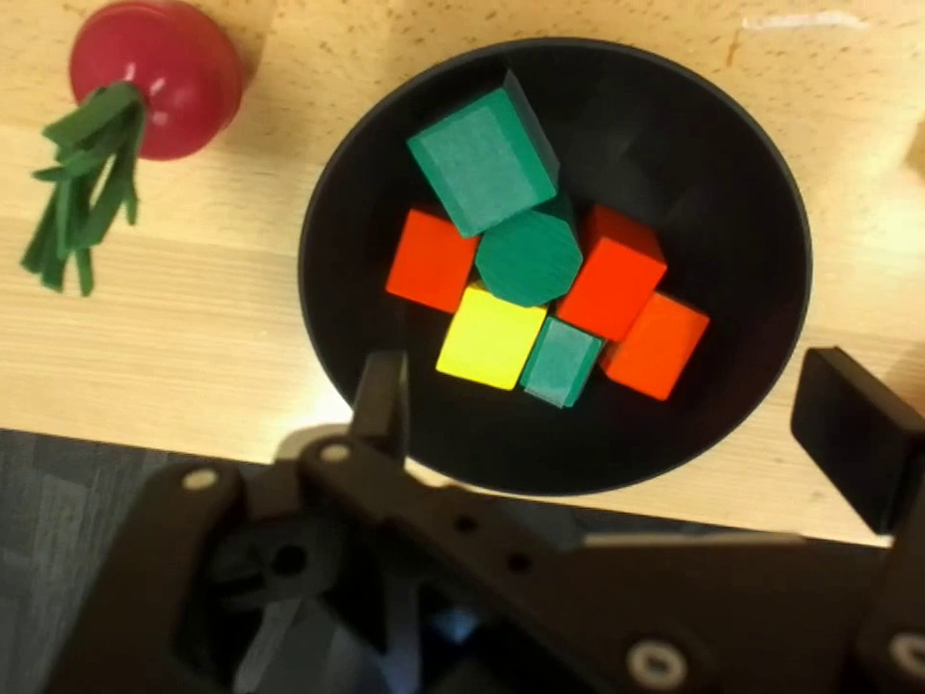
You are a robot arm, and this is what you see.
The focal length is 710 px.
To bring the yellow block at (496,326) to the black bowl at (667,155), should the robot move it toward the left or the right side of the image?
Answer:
Right.
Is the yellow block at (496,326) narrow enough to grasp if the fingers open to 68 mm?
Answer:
Yes.
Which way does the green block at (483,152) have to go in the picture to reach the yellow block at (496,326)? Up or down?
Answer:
Down.
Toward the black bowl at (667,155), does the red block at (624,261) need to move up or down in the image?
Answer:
Up.
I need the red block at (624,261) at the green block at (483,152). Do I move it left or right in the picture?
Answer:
Left.
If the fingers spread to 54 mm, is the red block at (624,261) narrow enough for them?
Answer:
Yes.
